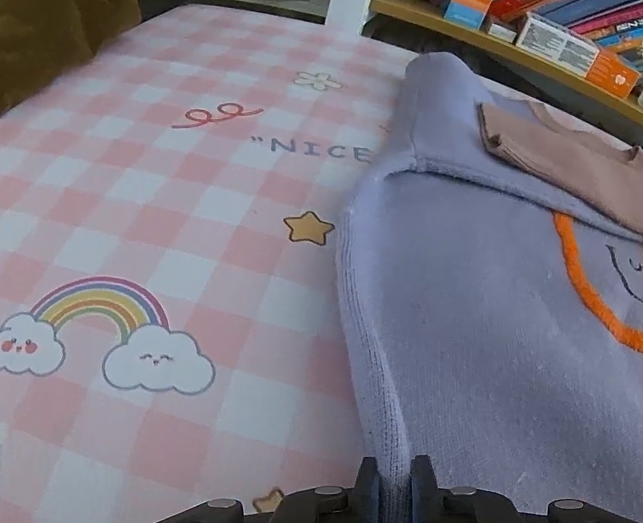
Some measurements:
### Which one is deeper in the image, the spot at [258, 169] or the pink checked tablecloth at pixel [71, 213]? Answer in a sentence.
Depth comparison of the pink checked tablecloth at pixel [71, 213] and the spot at [258, 169]: the farther is the spot at [258, 169].

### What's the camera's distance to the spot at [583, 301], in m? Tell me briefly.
The spot at [583, 301] is at a depth of 0.235 metres.

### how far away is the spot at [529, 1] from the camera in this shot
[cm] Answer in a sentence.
The camera sees the spot at [529, 1] at a depth of 47.8 centimetres.

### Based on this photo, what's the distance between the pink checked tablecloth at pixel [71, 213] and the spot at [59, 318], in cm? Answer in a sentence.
Going straight from the pink checked tablecloth at pixel [71, 213] to the spot at [59, 318] covers 6.8 centimetres.

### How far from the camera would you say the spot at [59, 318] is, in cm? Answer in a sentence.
The z-distance from the camera to the spot at [59, 318] is 18.4 centimetres.

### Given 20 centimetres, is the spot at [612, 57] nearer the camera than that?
No.

